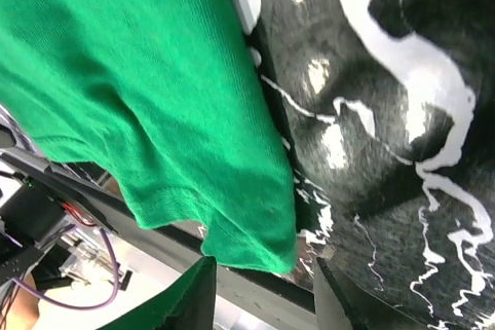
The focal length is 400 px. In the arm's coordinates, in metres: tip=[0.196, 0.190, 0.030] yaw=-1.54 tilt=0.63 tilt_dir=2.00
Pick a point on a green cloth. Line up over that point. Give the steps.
Green cloth: pixel (117, 61)
Spot straight below the gripper: (280, 241)
Offset right in the image ≈ -0.066 m
Offset up in the image ≈ 0.050 m
Image right, in the arm's axes = (cos(yaw), sin(yaw)) = (cos(-1.54), sin(-1.54)) = (0.031, -1.000)
Image up, in the arm's axes = (-sin(yaw), cos(yaw)) = (1.000, 0.031)
Move = offset right × image right + offset up × image up = -0.066 × (0.031, -1.000) + 0.050 × (1.000, 0.031) = (0.048, 0.068) m
Target = tip + move = (0.196, 0.190) + (0.048, 0.068) = (0.244, 0.258) m
Length of the move = √(0.048² + 0.068²) = 0.083 m
Lined up before moving (within 0.02 m)? 0.083 ≥ 0.02, so no
